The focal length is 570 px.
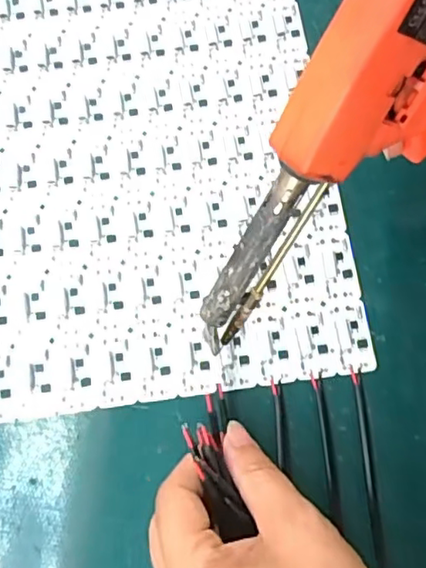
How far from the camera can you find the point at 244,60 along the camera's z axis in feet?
1.027

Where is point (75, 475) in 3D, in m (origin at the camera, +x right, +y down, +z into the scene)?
(-0.067, 0.090, 0.290)

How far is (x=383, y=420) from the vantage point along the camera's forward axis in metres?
0.300

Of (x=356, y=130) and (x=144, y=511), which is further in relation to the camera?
(x=144, y=511)

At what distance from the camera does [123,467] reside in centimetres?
29.1

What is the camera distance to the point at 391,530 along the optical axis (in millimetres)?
290

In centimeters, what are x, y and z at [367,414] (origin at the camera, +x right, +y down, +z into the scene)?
(7.5, 6.1, 29.9)

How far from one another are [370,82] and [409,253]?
0.132 metres

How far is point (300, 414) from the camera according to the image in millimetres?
296

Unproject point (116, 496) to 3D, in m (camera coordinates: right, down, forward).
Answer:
(-0.046, 0.099, 0.290)

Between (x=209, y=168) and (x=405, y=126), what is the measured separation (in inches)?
4.58

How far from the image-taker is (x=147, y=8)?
31.3cm

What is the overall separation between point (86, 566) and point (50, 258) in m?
0.144

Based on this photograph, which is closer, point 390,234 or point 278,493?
point 278,493

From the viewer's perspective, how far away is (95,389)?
0.957 ft

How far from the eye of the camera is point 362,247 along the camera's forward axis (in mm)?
306

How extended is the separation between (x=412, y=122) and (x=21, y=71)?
0.213 m

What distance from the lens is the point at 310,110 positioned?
0.203 m

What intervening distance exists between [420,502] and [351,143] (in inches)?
7.06

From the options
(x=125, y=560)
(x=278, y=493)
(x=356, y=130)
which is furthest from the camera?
(x=125, y=560)

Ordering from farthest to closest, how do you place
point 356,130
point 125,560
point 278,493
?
point 125,560, point 278,493, point 356,130

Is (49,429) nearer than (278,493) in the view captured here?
No

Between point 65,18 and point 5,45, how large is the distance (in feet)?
0.126
